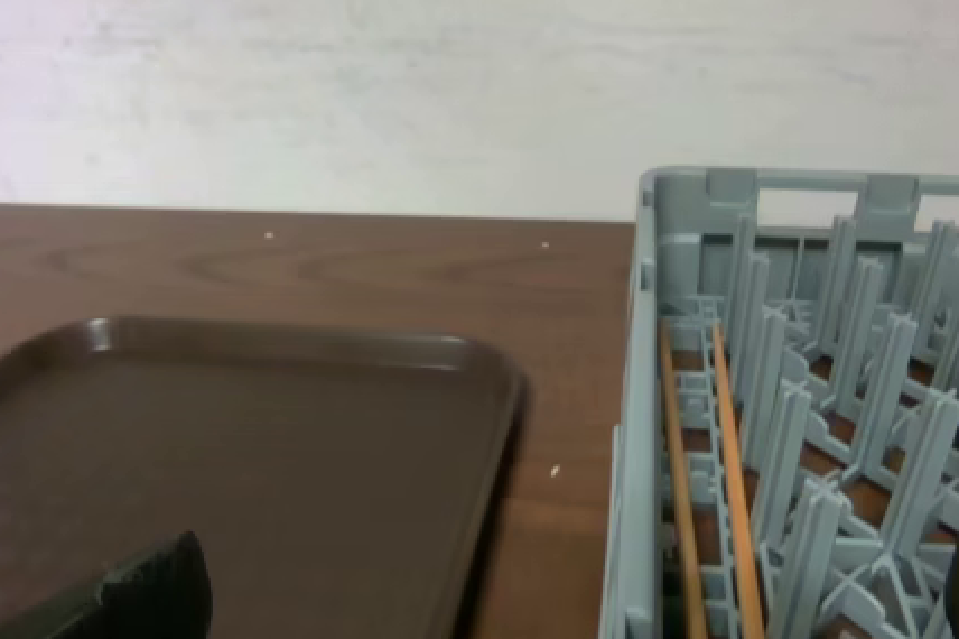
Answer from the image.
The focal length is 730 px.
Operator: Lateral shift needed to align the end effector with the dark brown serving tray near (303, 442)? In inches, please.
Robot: left 5.6
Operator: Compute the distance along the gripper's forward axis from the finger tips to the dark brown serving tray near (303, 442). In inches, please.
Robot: 9.4
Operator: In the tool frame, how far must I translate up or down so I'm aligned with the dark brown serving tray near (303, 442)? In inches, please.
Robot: down 5.4
